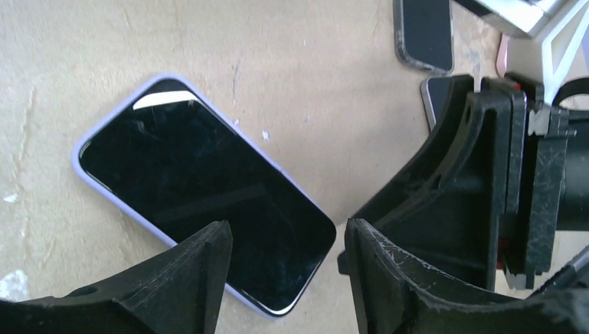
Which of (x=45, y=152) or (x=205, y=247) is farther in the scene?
(x=45, y=152)

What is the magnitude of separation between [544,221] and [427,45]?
222 millimetres

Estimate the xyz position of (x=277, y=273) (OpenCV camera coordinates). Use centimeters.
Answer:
(-1.0, 6.4, 19.9)

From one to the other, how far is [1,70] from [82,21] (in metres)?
0.045

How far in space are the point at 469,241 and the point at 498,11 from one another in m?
0.099

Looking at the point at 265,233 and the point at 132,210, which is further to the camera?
the point at 265,233

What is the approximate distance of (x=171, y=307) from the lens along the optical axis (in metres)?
0.084

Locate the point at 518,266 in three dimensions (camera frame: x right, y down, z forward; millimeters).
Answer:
(103, 46, 146)

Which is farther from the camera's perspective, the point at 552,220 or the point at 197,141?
the point at 197,141

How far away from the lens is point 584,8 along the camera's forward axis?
12.2 cm

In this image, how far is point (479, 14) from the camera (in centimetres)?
13.6

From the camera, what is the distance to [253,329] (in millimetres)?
202

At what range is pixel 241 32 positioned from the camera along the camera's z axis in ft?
0.731

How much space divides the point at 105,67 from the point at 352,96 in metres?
0.172

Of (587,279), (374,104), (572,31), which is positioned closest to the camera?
(572,31)

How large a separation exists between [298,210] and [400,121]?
0.139 meters

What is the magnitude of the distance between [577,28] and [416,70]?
190 millimetres

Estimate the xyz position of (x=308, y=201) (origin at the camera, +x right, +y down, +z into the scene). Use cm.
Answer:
(0.9, 2.3, 21.6)

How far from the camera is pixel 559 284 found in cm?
39.6

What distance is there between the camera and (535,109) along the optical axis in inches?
4.73

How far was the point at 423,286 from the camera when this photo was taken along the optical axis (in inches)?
2.89

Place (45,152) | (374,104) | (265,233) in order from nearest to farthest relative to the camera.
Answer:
1. (45,152)
2. (265,233)
3. (374,104)

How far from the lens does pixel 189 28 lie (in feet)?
0.674
